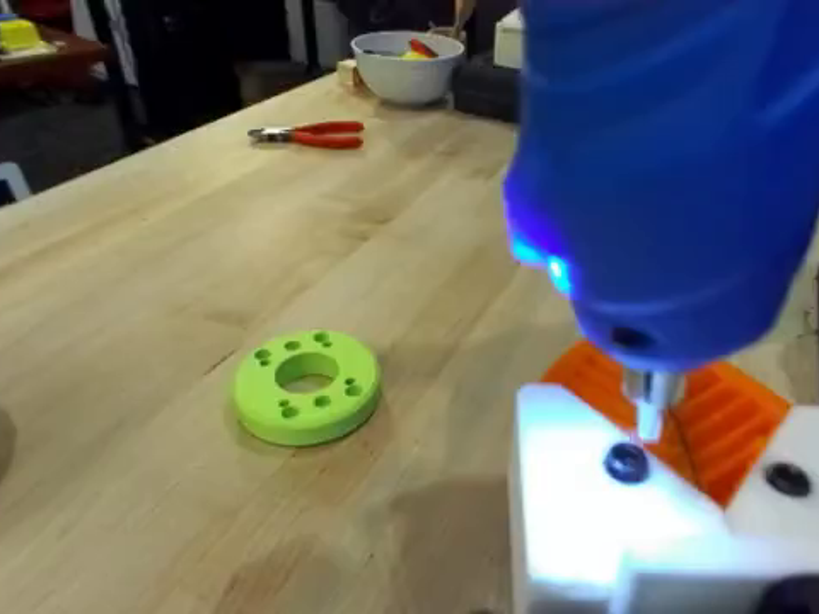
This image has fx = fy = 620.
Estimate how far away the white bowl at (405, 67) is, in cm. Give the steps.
Actual span ≈ 12.6 cm
Edge pixels: (357, 68), (453, 68)
Span in pixels = 453 - 357 = 96 px
Distance from the camera = focal length · actual span / span in pixels = 620 · 12.6 / 96 = 81.4 cm
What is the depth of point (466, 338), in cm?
45.3
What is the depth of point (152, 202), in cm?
59.1
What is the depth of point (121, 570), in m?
0.295
